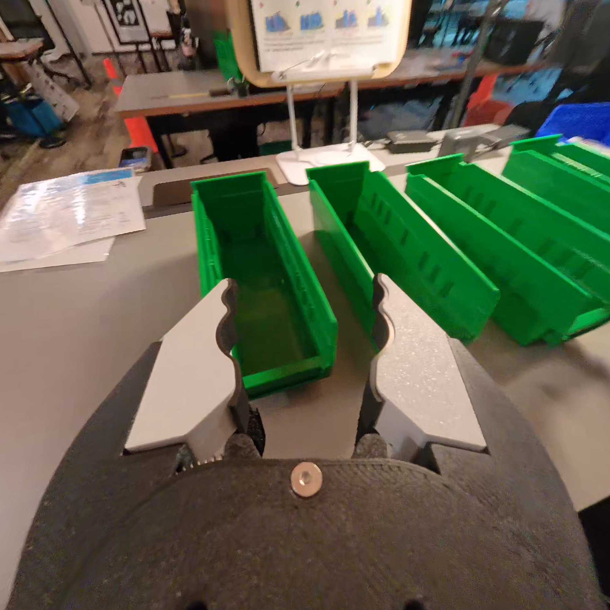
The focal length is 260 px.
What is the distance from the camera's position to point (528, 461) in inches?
2.22

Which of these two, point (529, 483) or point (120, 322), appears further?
point (120, 322)

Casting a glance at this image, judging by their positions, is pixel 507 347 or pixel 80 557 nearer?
pixel 80 557

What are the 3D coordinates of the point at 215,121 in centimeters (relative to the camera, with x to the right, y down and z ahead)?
(-52.1, -106.7, 150.3)

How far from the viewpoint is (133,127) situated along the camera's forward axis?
7.630 ft

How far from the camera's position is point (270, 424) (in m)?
0.262

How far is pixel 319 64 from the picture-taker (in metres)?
0.505

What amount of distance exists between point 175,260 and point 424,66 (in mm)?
2265

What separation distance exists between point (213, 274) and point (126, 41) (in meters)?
2.856

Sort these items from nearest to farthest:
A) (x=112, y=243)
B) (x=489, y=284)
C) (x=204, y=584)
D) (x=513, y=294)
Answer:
(x=204, y=584)
(x=489, y=284)
(x=513, y=294)
(x=112, y=243)

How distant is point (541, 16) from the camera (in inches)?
75.74

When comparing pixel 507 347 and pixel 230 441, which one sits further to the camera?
pixel 507 347

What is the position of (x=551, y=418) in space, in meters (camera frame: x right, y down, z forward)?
(0.251, 0.115, 0.262)

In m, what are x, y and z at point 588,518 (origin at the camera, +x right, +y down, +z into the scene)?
(0.260, 0.196, 0.236)

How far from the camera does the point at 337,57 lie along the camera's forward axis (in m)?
0.505

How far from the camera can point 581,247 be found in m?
0.300

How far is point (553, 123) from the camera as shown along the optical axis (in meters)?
0.704

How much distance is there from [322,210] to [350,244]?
0.095 m

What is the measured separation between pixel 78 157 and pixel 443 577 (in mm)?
3773

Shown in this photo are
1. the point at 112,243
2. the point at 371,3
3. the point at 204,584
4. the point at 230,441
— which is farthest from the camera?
the point at 371,3

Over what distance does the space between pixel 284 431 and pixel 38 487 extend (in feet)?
0.734

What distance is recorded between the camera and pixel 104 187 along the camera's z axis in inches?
21.25

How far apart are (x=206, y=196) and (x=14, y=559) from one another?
1.324 ft
